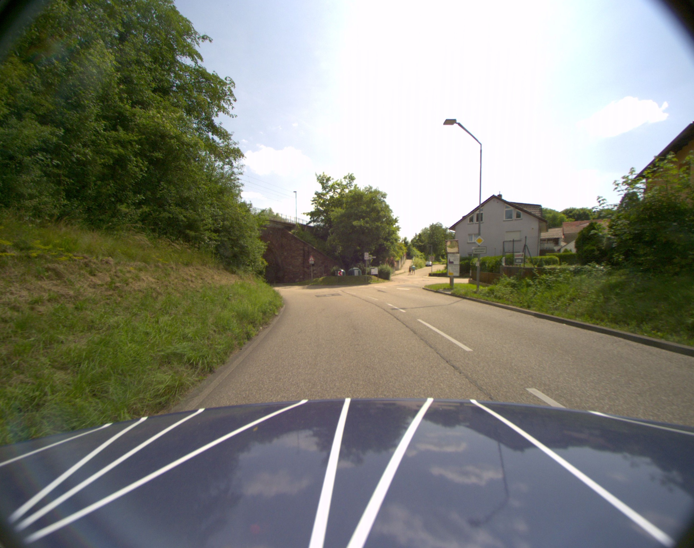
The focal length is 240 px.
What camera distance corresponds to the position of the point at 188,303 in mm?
5629

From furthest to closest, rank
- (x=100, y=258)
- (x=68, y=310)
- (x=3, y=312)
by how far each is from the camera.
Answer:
1. (x=100, y=258)
2. (x=68, y=310)
3. (x=3, y=312)

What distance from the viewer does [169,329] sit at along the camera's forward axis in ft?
14.3

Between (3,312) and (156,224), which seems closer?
(3,312)

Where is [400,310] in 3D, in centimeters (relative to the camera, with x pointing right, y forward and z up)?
(206, 969, -135)

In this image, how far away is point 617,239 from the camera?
6.92 metres

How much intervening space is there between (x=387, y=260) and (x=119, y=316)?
40569mm

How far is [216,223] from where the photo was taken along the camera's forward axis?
11315mm

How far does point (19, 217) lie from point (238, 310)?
4286 millimetres

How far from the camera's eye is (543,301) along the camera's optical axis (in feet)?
28.2

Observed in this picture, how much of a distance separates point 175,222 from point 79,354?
6287 millimetres

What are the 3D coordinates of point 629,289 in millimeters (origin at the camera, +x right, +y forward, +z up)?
(7483, 6490, -339)

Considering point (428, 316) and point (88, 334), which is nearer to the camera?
point (88, 334)

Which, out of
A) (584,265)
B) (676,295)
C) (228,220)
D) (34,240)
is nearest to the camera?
(34,240)

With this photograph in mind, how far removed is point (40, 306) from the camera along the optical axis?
325 centimetres

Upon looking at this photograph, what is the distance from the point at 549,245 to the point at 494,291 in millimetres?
37158

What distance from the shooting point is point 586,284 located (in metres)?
7.82

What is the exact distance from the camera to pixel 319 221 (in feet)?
129

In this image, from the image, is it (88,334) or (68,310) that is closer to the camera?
(88,334)

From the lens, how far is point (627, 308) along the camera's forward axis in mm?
6116

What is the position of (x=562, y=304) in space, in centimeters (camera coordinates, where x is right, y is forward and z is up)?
(689, 784, -90)

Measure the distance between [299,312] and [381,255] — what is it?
29563 mm

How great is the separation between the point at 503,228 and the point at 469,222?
4473 millimetres
